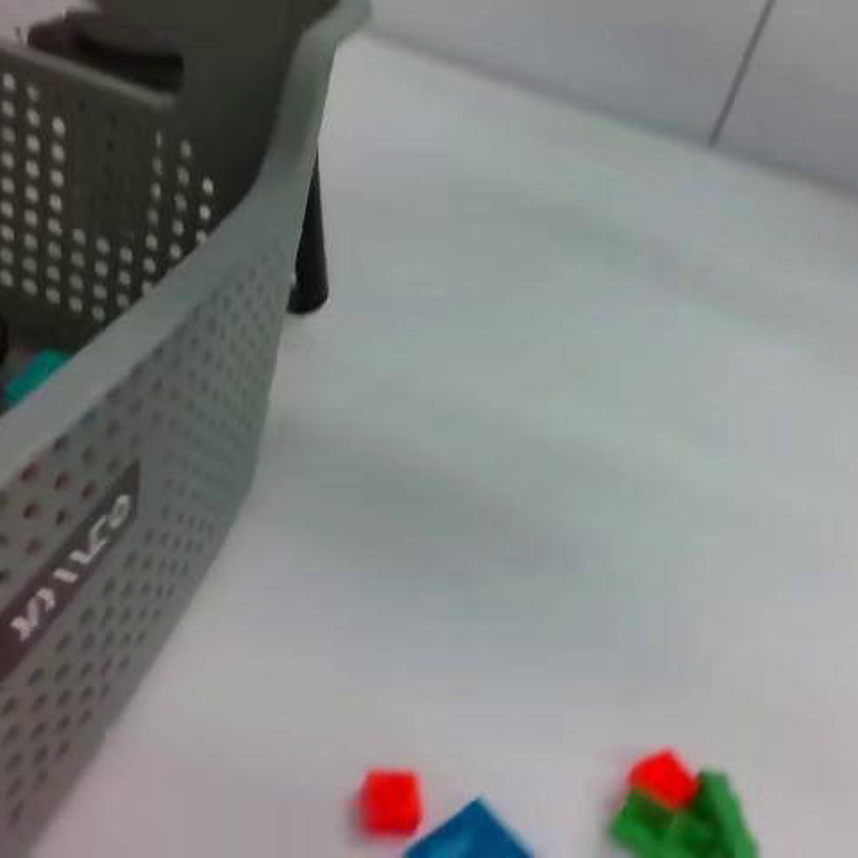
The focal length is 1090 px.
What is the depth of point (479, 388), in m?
0.513
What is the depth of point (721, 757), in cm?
37.4
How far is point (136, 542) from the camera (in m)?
0.280
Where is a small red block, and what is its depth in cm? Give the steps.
Location: (390, 794)
Opposite edges: (361, 802), (420, 802)
Size in the image = 420 − 361 = 59 px
Real size ≈ 1.7 cm
Distance from the camera = focal length × real size / size in the image = 1090 × 1.7 / 59 = 31.4 cm
